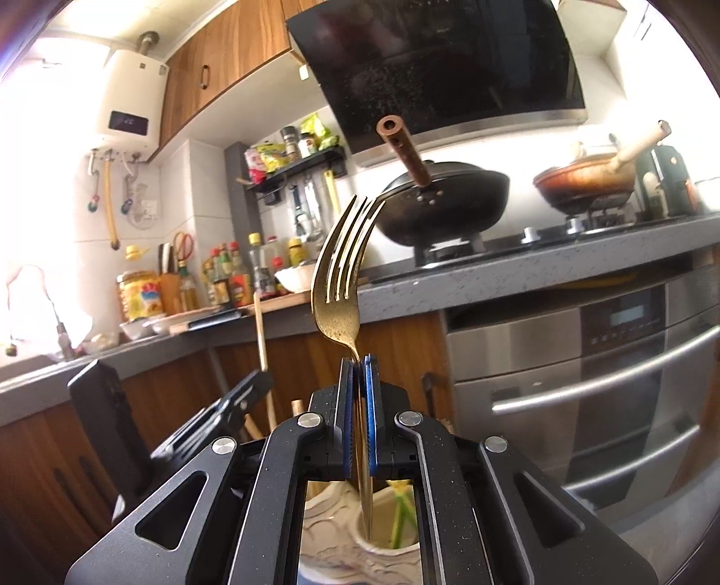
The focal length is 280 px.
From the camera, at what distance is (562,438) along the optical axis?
0.320 meters

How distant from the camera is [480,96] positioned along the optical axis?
65.1cm

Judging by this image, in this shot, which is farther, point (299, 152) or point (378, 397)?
point (299, 152)

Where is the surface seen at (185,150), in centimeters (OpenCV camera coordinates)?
(-72.8, -60.9, 86.4)

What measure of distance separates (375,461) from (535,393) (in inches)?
13.39

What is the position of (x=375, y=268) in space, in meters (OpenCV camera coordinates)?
(0.052, -0.101, 0.961)

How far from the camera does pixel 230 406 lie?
0.555 feet

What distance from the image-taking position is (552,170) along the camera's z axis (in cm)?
48.3

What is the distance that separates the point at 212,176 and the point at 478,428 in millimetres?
1246

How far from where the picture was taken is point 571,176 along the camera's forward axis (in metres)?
0.435

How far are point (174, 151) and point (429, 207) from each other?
111.7 cm

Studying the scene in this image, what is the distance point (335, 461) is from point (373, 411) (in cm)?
2.4

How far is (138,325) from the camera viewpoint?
1.768 ft

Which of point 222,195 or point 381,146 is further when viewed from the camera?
point 222,195

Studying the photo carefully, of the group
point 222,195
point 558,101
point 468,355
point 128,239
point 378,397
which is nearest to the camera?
point 378,397

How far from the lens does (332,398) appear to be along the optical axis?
9.3 cm

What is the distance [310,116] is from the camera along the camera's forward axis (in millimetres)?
854

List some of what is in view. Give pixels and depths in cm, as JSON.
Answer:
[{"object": "gold fork", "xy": [342, 275], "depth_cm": 12.9}, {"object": "steel oven", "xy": [585, 360], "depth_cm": 30.0}, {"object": "green utensil", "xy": [402, 513], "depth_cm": 18.6}]
